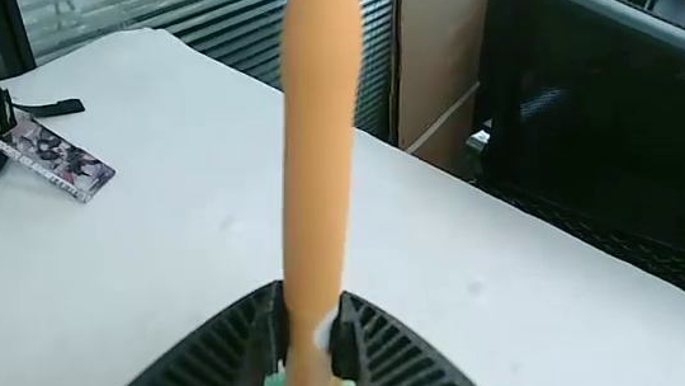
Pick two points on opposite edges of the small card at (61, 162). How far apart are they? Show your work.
True size ≈ 9.8 cm
Edges: (10, 129), (100, 188)
Size in the image = √((100 − 10)² + (188 − 129)²) = 108 px
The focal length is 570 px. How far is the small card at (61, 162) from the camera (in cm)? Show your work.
Depth = focal length × true size / size in the image = 570 × 9.8 / 108 = 51.7 cm
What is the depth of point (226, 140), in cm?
62.8
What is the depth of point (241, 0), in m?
0.973
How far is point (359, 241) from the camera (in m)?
0.533
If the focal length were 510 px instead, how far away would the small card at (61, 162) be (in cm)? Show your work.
Depth = focal length × true size / size in the image = 510 × 9.8 / 108 = 46.3 cm
